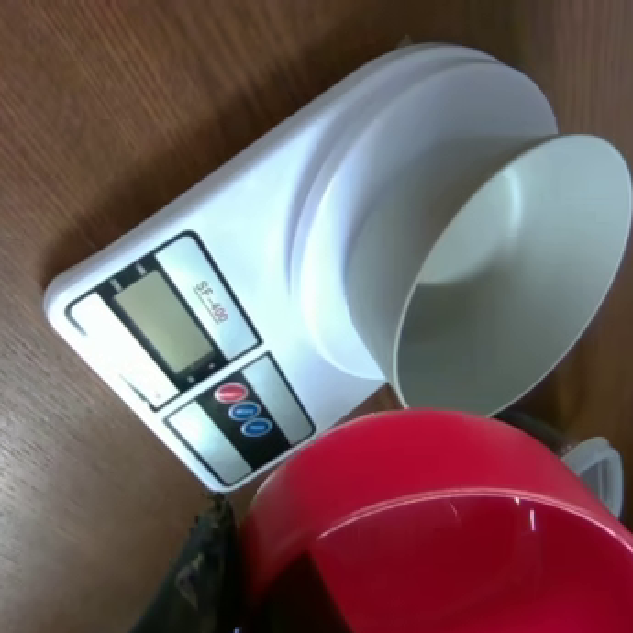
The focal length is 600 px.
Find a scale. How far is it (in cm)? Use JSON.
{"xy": [230, 312], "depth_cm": 24.3}
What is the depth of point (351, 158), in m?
0.215
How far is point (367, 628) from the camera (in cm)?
10.2
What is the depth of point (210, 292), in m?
0.233
